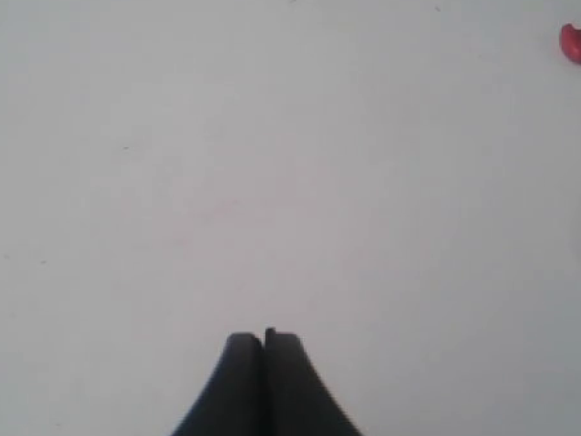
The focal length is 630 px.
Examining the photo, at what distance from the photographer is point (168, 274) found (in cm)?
26.5

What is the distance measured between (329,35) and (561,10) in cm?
14.1

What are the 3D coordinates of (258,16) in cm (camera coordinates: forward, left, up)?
(39.8, 2.0, 12.7)

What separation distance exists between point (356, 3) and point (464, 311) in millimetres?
233

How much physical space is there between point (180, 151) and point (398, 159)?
4.22 inches

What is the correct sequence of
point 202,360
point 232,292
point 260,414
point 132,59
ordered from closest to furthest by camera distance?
point 260,414
point 202,360
point 232,292
point 132,59

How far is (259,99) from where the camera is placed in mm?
342

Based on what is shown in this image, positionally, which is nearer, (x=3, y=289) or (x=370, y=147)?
(x=3, y=289)

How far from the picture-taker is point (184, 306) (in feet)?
0.836

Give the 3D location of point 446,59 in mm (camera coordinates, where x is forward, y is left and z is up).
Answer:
(364, -87, 89)

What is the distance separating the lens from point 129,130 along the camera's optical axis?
326 mm

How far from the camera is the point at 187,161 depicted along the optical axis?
0.310 meters

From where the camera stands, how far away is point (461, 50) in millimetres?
369

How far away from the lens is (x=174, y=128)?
1.072 ft

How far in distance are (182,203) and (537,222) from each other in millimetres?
157

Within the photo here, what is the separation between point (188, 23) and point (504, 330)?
263mm

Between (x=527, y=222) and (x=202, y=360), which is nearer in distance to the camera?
(x=202, y=360)

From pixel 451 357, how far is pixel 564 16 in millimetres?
250

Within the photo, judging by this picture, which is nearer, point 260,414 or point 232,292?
point 260,414

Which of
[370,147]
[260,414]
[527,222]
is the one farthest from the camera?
[370,147]

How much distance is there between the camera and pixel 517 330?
9.77 inches

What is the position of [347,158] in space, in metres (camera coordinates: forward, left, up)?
(0.311, -0.028, 0.029)

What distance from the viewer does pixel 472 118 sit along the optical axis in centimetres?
33.0
